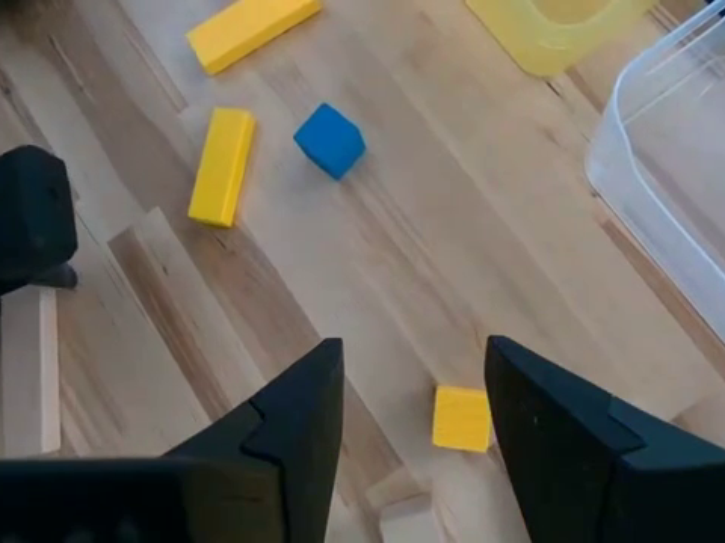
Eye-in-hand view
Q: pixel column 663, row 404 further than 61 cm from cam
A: no
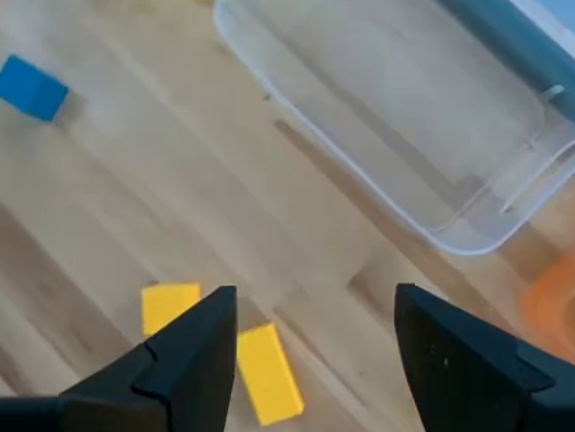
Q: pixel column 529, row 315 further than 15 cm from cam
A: yes
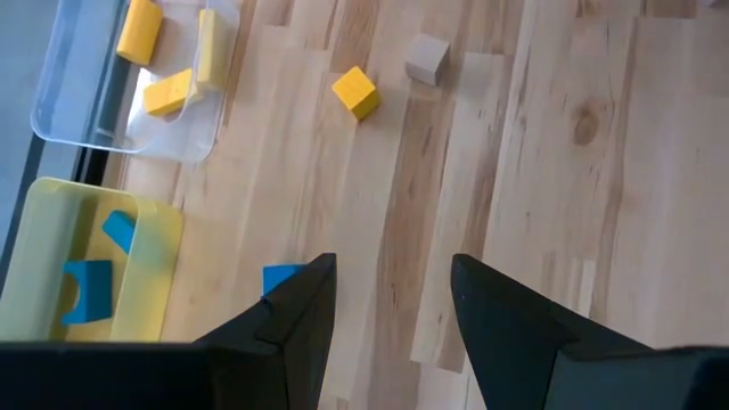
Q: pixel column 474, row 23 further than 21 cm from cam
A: yes
